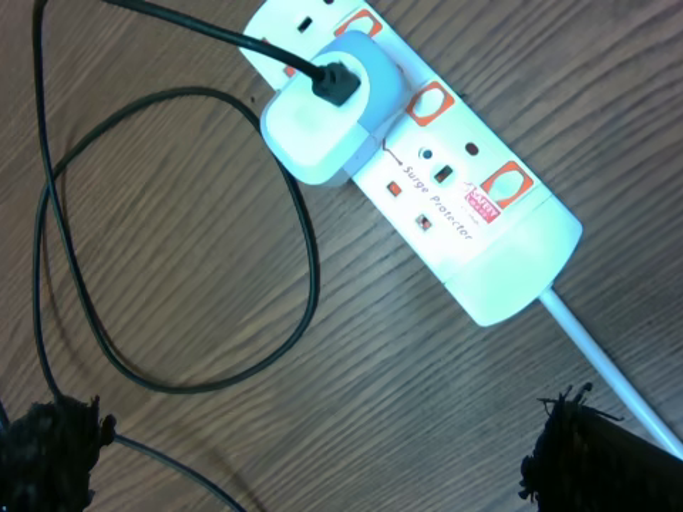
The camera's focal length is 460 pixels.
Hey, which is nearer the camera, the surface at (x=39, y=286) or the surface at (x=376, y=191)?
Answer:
the surface at (x=376, y=191)
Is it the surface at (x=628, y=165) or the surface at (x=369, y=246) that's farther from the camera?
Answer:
the surface at (x=369, y=246)
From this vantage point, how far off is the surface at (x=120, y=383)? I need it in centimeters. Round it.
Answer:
33 centimetres
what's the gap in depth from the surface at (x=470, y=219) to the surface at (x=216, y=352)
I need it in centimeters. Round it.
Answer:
8 centimetres
